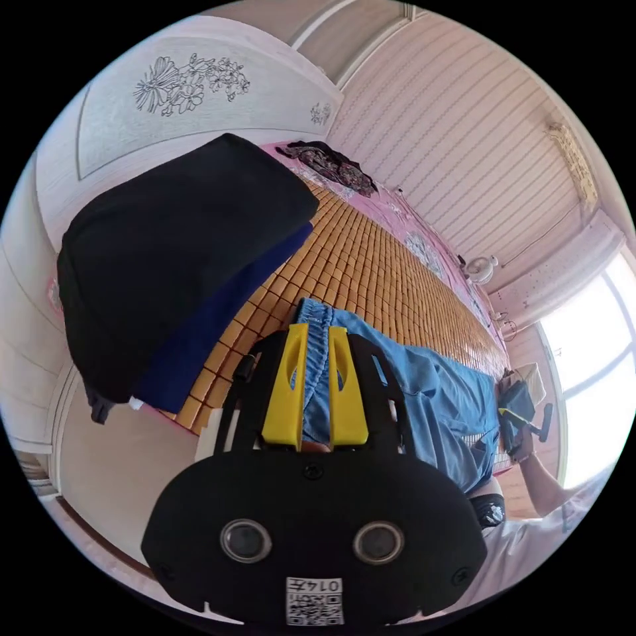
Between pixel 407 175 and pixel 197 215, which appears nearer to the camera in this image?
pixel 197 215

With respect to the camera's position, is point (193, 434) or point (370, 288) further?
point (370, 288)

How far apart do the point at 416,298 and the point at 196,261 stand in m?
0.59

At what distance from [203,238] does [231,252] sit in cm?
2.9

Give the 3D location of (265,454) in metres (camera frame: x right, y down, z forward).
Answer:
(-0.018, 0.041, 0.049)

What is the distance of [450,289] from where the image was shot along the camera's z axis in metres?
0.83

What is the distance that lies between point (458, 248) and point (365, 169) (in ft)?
4.34

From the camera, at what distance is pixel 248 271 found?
0.20m

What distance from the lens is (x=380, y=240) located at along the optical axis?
63.5 cm

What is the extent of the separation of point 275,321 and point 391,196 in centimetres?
153.5

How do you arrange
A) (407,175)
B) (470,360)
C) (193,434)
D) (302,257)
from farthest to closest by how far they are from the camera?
(407,175) > (470,360) > (302,257) > (193,434)

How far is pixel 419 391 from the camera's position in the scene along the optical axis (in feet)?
1.03

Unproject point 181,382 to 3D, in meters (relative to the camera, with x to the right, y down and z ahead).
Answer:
(-0.156, 0.065, 0.168)

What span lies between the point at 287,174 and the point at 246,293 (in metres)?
0.16

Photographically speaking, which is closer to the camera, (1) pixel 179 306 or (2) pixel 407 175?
(1) pixel 179 306

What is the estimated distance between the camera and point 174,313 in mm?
126

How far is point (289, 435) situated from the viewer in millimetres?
60

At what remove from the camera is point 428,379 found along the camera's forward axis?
33.1 cm

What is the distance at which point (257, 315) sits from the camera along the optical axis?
277mm

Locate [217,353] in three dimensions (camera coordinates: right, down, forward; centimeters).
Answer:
(-13.8, 3.8, 22.5)

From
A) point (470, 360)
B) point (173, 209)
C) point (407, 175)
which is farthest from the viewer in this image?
point (407, 175)

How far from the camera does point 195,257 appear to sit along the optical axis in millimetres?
130

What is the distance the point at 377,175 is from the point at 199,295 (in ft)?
6.49
